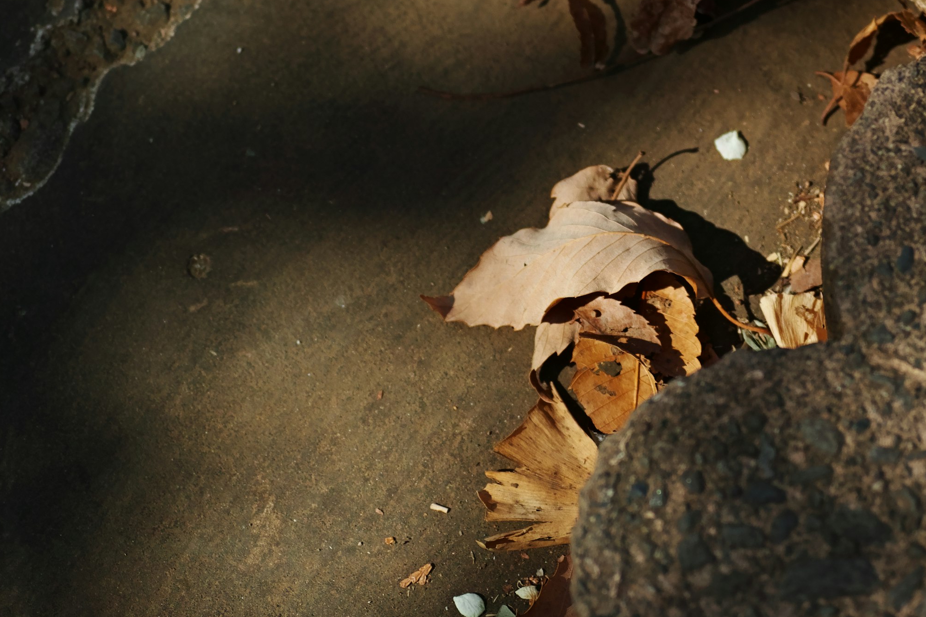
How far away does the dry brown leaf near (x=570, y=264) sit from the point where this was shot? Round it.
about 18 in
